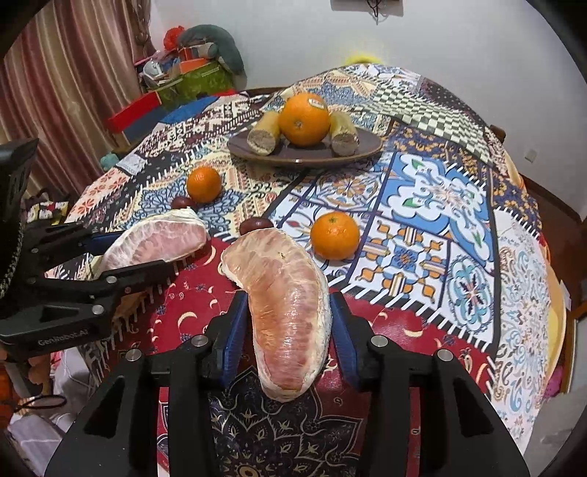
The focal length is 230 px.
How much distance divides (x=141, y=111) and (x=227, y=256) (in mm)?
1152

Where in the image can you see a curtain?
[55,73]

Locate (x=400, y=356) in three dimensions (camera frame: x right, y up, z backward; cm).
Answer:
(4.0, -4.0, -6.5)

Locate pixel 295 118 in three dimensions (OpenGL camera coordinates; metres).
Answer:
(0.011, 0.147, -0.239)

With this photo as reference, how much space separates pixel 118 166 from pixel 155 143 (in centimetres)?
10.0

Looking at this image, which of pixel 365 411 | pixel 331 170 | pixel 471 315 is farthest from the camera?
pixel 331 170

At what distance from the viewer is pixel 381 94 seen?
39.1 cm

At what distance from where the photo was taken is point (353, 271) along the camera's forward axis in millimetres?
147

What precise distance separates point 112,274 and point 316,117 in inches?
9.94

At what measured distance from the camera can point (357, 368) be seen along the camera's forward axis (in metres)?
0.067

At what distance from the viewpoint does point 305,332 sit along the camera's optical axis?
0.315 ft

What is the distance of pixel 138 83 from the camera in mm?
1175

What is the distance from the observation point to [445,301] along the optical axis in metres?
0.120

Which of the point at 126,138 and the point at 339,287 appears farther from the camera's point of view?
the point at 126,138

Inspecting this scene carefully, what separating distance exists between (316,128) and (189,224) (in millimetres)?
180

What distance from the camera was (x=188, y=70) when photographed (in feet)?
3.534

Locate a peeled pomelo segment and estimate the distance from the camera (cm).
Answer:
(286, 305), 10.5 cm

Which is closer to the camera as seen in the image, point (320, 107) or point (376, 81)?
point (320, 107)

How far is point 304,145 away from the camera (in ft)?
0.859
